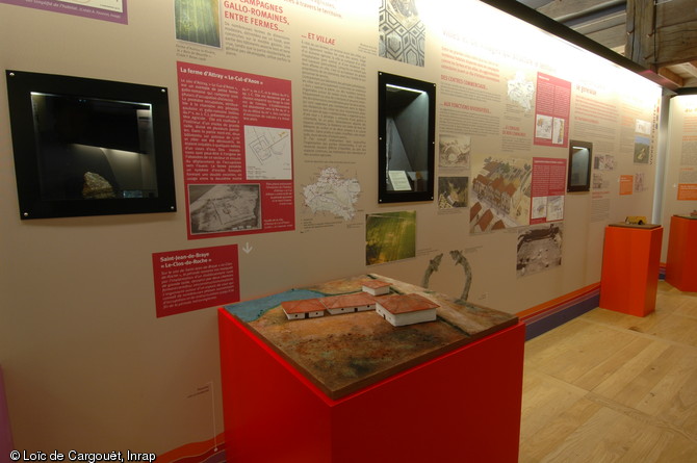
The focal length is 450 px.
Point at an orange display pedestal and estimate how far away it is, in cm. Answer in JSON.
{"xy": [630, 268], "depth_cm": 391.0}
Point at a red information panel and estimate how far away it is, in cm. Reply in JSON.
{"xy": [235, 152], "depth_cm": 175.5}
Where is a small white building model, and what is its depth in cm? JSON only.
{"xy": [406, 309], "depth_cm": 148.4}
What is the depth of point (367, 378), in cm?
117.9
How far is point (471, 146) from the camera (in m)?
2.628
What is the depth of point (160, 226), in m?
1.641
